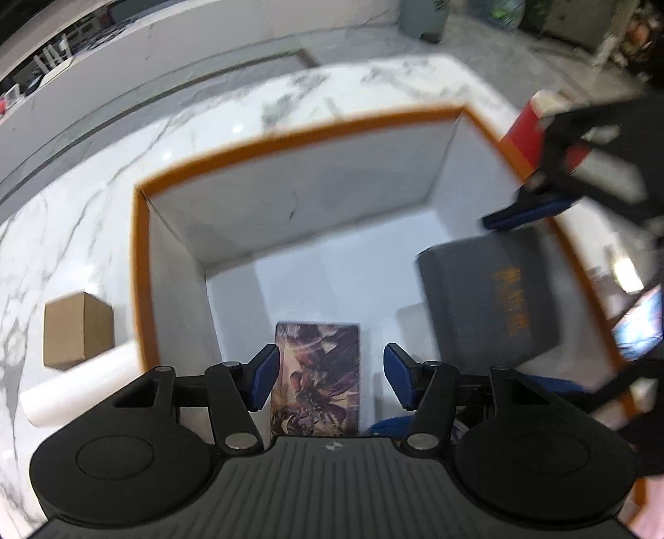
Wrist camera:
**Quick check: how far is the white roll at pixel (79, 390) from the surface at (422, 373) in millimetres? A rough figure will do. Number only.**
207

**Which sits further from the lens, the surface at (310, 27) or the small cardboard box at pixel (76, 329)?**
surface at (310, 27)

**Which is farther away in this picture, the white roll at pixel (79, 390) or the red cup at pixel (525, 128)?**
red cup

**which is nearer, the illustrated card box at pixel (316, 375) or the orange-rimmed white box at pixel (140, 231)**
orange-rimmed white box

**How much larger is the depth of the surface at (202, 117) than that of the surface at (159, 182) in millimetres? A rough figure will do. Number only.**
164

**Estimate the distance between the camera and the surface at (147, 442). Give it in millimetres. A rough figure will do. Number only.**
52

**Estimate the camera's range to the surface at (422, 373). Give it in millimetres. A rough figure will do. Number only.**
100

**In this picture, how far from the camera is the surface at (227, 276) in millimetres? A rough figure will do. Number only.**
224

